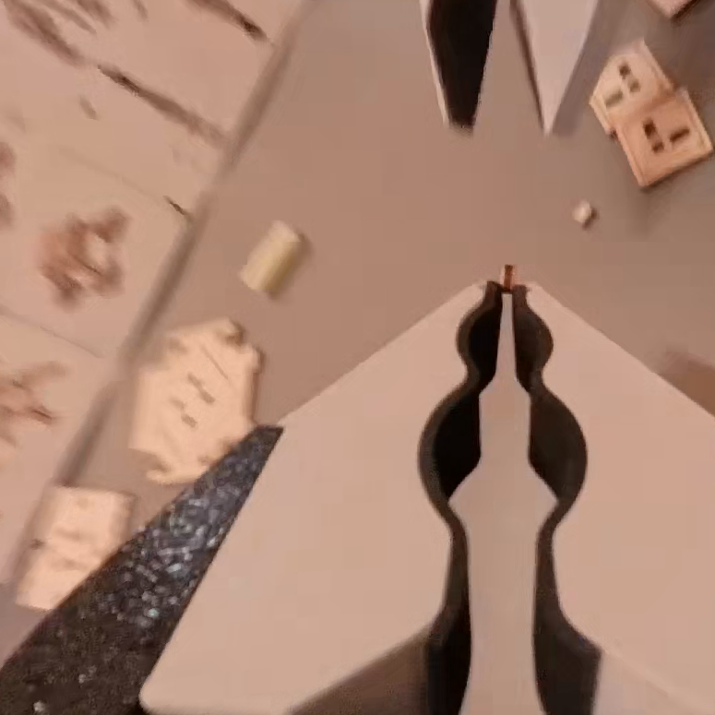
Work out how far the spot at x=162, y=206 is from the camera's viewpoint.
Roughly 32.1 cm.

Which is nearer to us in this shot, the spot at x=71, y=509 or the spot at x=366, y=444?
The spot at x=366, y=444.

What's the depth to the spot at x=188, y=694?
Roughly 6.9 cm.

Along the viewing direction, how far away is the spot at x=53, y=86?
Roughly 30.7 cm.

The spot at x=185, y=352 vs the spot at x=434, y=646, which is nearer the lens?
The spot at x=434, y=646.

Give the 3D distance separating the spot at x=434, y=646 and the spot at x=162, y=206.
Roughly 27.8 cm.

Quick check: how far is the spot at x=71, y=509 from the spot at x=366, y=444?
Roughly 25.1 cm.

